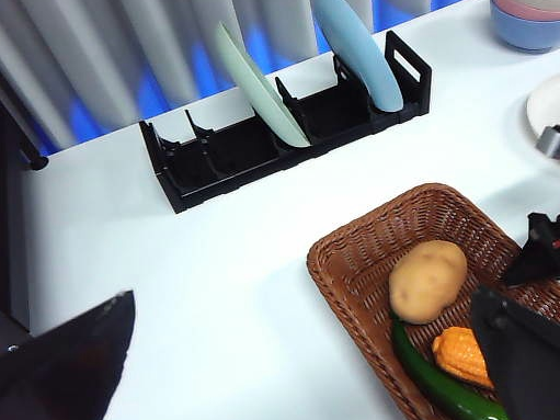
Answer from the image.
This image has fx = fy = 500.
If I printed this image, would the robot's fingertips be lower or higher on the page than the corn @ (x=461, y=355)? Higher.
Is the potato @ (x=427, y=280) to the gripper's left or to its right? Right.
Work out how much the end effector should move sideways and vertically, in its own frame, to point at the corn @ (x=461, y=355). Right: 14.5 centimetres; down: 22.2 centimetres.
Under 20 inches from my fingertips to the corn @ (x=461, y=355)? Yes.
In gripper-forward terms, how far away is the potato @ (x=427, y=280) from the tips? 34.0 centimetres.
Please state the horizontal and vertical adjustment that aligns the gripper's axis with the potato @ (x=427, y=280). Right: 12.7 centimetres; down: 18.1 centimetres.
